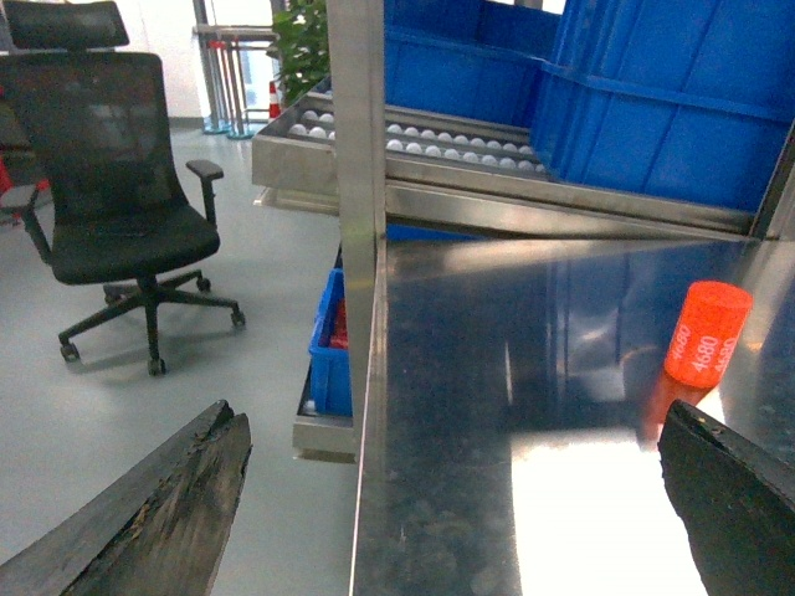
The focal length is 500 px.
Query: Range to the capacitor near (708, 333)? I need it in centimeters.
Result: about 41.2 centimeters
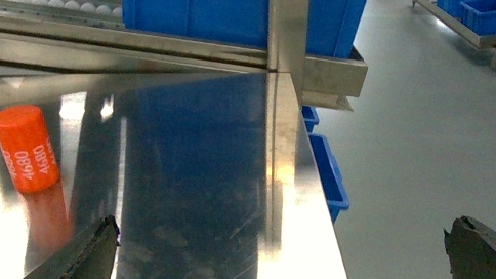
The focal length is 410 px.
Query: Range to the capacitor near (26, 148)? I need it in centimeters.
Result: about 41.1 centimeters
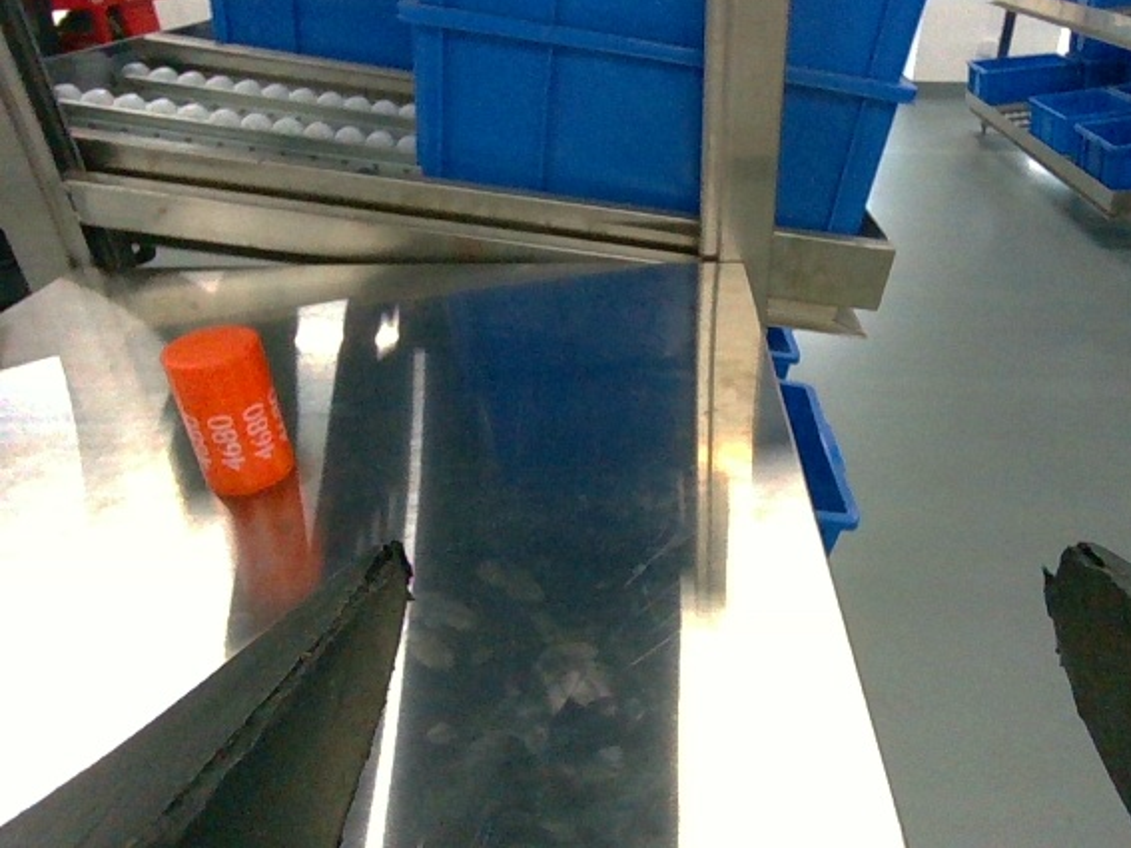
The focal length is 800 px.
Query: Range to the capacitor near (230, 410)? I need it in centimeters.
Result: about 41.1 centimeters
